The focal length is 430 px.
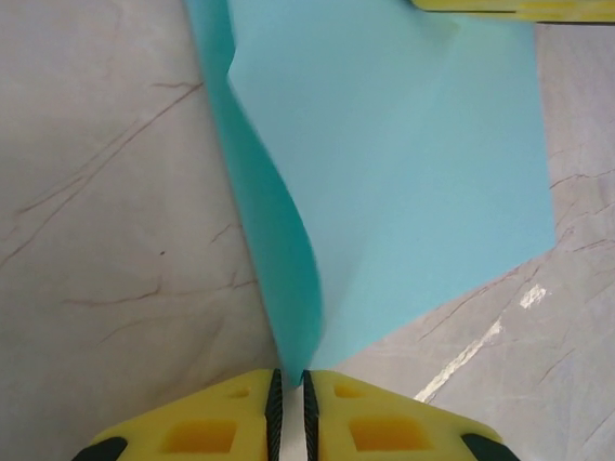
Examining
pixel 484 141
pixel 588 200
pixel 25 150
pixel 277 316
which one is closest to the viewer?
pixel 25 150

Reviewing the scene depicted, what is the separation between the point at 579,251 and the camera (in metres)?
0.141

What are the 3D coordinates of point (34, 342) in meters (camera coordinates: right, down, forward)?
(-0.048, 0.020, 0.071)

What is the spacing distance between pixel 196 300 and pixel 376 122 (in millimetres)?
57

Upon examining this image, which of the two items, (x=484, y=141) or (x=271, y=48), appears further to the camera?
(x=484, y=141)

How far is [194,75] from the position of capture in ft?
0.260

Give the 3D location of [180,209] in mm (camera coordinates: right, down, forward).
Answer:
(-25, -4, 81)

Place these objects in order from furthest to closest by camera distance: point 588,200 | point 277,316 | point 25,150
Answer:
1. point 588,200
2. point 277,316
3. point 25,150

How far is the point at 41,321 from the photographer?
0.072 m

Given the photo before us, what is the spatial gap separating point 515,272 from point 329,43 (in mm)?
85

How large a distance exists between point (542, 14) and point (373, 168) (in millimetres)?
48

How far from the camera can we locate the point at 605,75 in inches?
5.41

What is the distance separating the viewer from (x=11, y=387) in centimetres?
7.0

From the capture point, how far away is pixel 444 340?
117 millimetres

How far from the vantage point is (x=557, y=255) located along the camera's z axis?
0.446ft

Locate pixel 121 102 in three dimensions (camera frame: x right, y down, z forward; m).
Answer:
(-0.033, -0.023, 0.074)

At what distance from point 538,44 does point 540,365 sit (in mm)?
97

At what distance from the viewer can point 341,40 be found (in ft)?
0.305

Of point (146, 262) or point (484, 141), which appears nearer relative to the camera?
point (146, 262)

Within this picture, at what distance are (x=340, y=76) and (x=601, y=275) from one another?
11.8 cm

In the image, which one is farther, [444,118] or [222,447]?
[444,118]

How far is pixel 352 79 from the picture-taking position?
9.5 centimetres

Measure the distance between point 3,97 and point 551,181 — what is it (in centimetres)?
13.9
